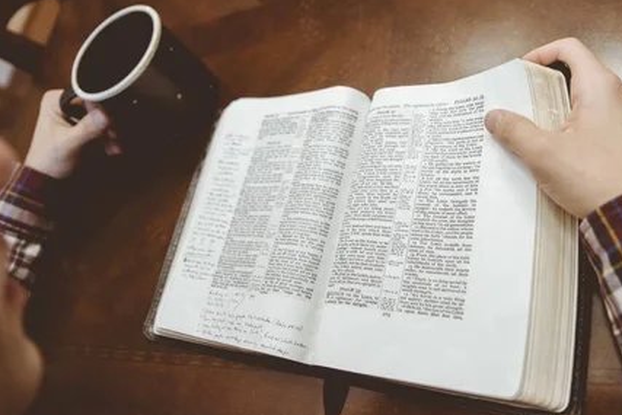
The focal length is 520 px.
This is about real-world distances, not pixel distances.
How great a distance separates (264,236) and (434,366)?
0.23 m

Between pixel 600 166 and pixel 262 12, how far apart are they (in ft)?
1.80

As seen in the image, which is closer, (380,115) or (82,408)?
(380,115)

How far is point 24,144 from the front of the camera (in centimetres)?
91

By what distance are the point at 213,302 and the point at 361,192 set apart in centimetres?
20

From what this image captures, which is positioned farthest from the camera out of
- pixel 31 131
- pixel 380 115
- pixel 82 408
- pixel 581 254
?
pixel 31 131

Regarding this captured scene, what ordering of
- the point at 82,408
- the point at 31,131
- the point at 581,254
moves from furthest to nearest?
the point at 31,131 > the point at 82,408 > the point at 581,254

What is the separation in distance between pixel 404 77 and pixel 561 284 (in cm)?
32

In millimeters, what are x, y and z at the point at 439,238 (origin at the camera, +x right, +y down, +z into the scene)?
(118, 28, 473)

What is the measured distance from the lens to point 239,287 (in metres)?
0.56

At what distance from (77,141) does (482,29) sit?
560 mm

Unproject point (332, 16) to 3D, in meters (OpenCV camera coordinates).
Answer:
(0.03, -0.27, 0.72)

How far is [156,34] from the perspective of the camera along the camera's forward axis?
0.60 m

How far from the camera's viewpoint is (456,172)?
0.49 m

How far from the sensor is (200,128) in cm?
75

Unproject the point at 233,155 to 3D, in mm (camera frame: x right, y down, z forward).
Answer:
(-94, -65, 656)

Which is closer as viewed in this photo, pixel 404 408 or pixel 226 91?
pixel 404 408

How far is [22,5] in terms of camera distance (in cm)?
107

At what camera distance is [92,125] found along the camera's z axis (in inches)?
29.2

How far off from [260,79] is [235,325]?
360mm

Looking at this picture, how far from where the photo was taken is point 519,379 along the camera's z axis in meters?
0.39

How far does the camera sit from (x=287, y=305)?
20.4 inches
